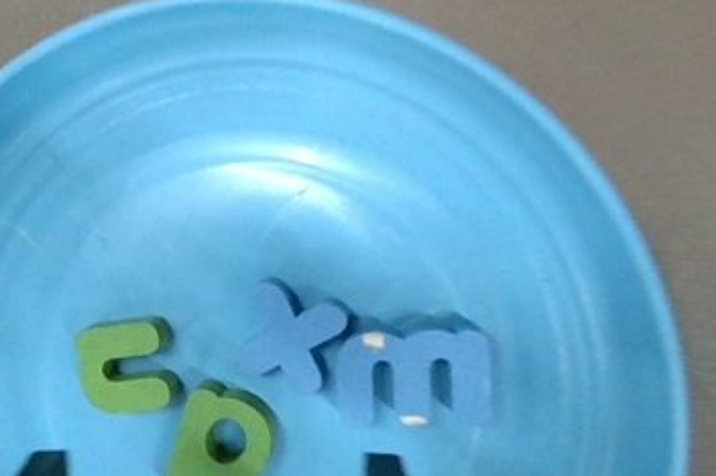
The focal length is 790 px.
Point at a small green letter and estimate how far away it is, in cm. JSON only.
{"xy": [200, 460], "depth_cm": 20.2}
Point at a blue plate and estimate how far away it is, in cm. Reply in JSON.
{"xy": [196, 145], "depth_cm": 19.9}
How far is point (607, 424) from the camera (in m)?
0.178
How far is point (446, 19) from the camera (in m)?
0.194
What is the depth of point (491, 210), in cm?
18.4
